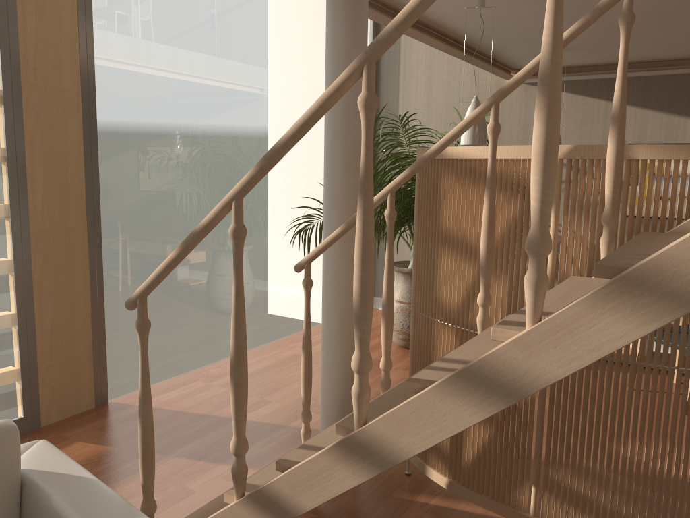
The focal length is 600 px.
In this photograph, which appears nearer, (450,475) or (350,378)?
(450,475)

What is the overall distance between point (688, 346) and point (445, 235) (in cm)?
103

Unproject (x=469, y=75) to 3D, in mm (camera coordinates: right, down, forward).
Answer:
(1223, -1799, 5876)

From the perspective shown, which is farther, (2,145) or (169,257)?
(2,145)

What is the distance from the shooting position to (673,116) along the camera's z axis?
4.99 meters

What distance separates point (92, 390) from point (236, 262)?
8.51 feet

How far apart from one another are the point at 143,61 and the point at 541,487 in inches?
136

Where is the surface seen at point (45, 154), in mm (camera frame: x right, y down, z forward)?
(-1696, -593, 3384)

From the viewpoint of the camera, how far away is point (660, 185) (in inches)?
81.7

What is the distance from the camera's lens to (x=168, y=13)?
13.2 ft

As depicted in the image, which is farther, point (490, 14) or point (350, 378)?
point (490, 14)

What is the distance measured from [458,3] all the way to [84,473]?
117 inches

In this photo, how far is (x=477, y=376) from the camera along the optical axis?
4.36ft

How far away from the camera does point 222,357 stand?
4813 millimetres

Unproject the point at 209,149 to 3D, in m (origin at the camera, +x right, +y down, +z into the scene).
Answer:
(-1.01, -0.82, 4.47)

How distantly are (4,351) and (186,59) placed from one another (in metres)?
2.25

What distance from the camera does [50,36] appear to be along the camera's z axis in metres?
3.34

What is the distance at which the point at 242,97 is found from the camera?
15.5 ft

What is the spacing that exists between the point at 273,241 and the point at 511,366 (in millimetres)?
4081

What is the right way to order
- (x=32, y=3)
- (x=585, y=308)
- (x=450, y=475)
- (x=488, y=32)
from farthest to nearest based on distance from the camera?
1. (x=488, y=32)
2. (x=32, y=3)
3. (x=450, y=475)
4. (x=585, y=308)

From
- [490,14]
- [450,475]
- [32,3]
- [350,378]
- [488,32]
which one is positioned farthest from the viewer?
[488,32]

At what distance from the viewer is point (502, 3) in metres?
3.37

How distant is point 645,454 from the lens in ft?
7.21
